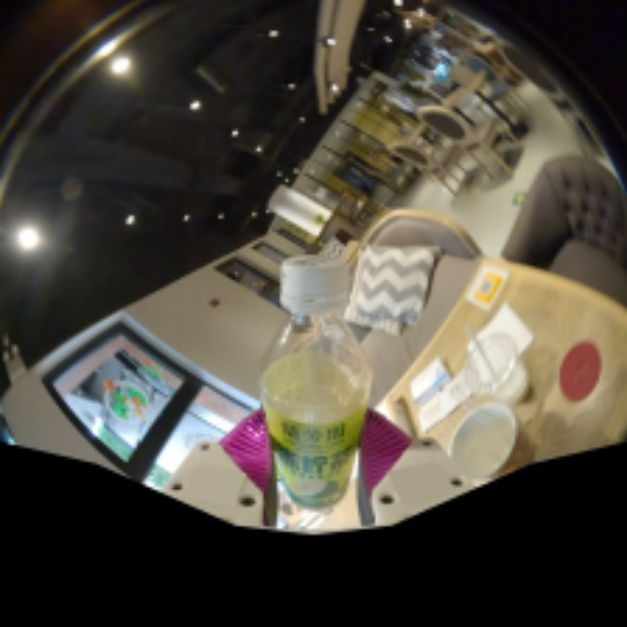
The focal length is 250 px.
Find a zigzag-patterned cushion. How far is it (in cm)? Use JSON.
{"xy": [393, 281], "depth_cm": 115.7}
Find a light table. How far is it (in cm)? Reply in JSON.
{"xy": [449, 351], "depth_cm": 48.7}
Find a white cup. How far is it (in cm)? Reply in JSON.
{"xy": [482, 435], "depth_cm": 20.9}
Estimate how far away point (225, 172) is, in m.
3.55
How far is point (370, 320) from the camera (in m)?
1.32
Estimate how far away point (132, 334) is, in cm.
178.5
